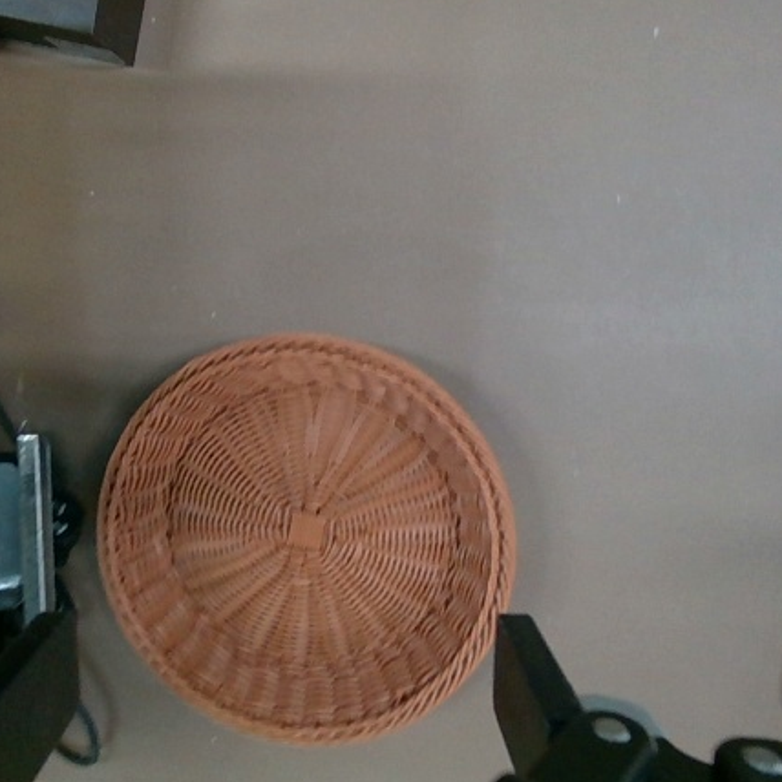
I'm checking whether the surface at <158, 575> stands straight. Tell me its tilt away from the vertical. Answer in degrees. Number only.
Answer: 33
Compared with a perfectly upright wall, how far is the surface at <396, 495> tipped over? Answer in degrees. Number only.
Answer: 88
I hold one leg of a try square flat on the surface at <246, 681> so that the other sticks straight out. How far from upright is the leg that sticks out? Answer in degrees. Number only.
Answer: 53
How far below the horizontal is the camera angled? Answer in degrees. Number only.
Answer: 83
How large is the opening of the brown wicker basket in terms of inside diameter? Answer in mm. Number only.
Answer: 273
